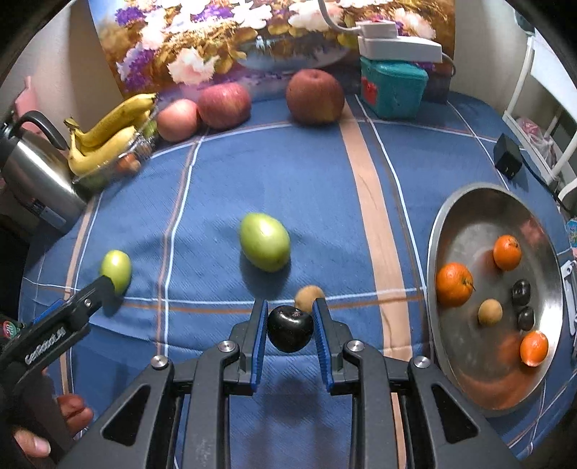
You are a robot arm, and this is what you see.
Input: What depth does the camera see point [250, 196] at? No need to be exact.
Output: 22 cm
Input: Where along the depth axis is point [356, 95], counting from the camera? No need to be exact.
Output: 29 cm
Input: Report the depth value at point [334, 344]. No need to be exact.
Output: 8 cm
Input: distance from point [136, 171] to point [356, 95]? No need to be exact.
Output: 37 cm
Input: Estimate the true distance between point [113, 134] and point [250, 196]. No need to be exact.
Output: 28 cm
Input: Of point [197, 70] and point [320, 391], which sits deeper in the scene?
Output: point [197, 70]
